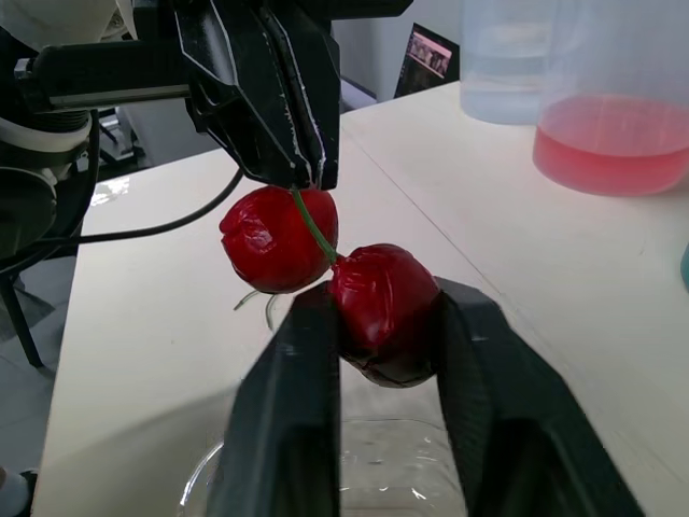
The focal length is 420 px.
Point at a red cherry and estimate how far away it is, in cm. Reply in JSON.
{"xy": [383, 291], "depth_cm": 8.1}
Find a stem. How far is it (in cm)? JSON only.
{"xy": [321, 241], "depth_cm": 9.6}
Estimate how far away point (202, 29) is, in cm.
8.5
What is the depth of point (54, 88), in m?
0.134
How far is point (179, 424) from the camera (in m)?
0.321
